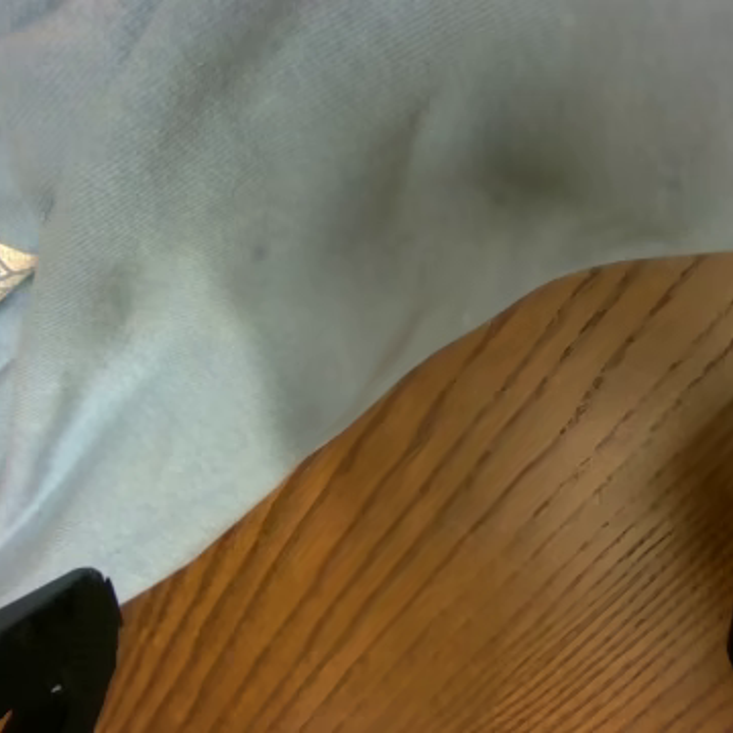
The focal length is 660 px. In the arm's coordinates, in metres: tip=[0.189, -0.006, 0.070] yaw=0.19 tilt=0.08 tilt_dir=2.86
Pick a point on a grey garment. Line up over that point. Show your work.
Grey garment: at (296, 176)
Where the gripper would land: (447, 379)
Offset right in the picture ≈ -0.036 m
Offset up in the picture ≈ 0.050 m
Picture right, in the arm's axes = (cos(yaw), sin(yaw)) = (cos(0.19), sin(0.19)) = (0.982, 0.189)
Picture up, in the arm's axes = (-sin(yaw), cos(yaw)) = (-0.189, 0.982)
Move = offset right × picture right + offset up × picture up = -0.036 × (0.982, 0.189) + 0.050 × (-0.189, 0.982) = (-0.045, 0.042) m
Target = tip + move = (0.189, -0.006) + (-0.045, 0.042) = (0.144, 0.036) m
Length of the move = √((-0.045)² + 0.042²) = 0.062 m
Lined up before moving (within 0.02 m)? 0.062 ≥ 0.02, so no
